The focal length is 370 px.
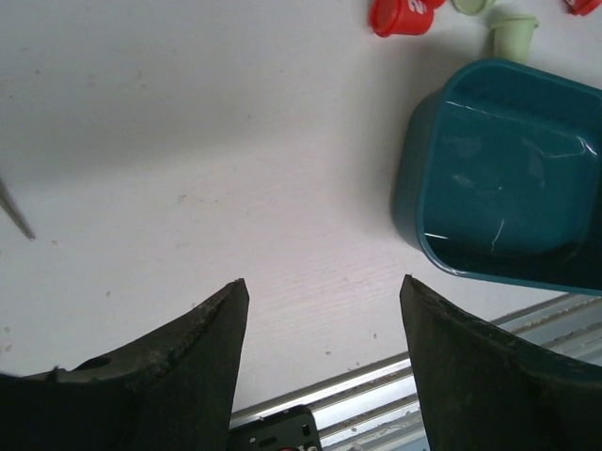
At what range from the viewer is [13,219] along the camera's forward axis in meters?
0.265

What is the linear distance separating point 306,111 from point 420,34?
11.7 centimetres

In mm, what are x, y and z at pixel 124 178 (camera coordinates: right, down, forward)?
(-135, -37, 280)

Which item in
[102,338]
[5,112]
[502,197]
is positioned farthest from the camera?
[502,197]

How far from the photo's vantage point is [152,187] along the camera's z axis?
28.5cm

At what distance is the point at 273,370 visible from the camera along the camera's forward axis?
0.328 m

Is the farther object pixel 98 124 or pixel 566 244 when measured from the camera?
pixel 566 244

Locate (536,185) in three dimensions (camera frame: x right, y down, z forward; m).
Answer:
(0.234, -0.041, 0.364)

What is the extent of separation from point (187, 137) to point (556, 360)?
274mm

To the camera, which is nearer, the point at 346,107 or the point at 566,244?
the point at 346,107

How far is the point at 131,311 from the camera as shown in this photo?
0.293m

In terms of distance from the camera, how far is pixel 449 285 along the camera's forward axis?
35.8 centimetres

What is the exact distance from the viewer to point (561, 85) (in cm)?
28.4

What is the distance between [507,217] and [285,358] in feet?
0.833

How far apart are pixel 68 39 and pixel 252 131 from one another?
0.144m

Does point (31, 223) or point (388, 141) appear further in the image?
point (388, 141)

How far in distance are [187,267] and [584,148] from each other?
0.403 meters

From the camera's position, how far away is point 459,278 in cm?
36.0

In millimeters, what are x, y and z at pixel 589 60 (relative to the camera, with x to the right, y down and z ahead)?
(285, -165, 362)

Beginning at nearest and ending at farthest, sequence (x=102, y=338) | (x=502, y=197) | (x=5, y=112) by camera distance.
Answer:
(x=5, y=112) → (x=102, y=338) → (x=502, y=197)

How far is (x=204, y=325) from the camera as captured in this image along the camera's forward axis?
9.9cm

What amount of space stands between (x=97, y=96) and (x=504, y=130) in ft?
1.156

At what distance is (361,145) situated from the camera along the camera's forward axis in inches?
12.57
